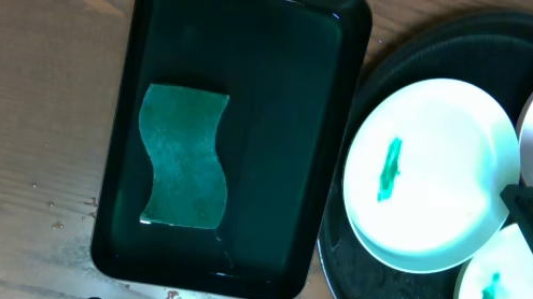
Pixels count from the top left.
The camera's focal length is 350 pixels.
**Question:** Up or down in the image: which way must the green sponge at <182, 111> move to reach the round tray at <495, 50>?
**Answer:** Up

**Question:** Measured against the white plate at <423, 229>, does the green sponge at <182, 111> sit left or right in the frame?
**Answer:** Left

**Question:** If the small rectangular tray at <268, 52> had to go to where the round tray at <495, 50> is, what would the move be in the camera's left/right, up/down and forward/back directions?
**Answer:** Right: 22.8 cm, up: 1.5 cm and forward: 2.8 cm

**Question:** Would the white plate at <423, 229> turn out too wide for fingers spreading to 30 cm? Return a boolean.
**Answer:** False

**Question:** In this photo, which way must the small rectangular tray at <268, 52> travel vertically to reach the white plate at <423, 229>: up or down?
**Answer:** Down

